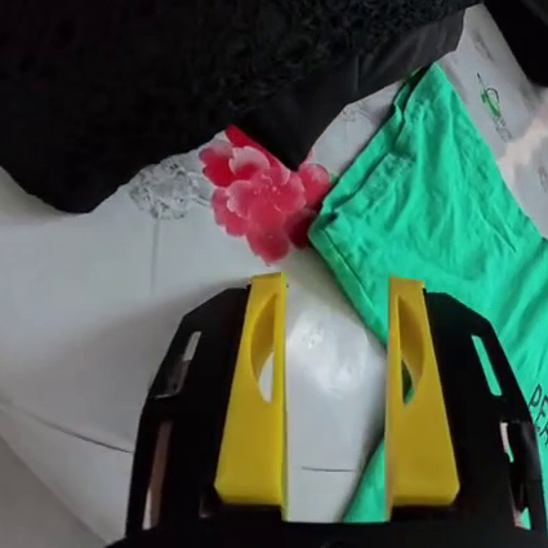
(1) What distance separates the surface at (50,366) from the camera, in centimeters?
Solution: 16.7
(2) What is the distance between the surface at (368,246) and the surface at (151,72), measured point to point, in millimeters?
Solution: 180
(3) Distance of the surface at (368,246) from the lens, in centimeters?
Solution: 24.9
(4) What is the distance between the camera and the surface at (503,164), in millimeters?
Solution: 398
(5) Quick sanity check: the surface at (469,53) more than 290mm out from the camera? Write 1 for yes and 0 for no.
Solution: 1
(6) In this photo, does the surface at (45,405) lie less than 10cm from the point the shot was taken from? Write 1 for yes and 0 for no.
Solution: 0
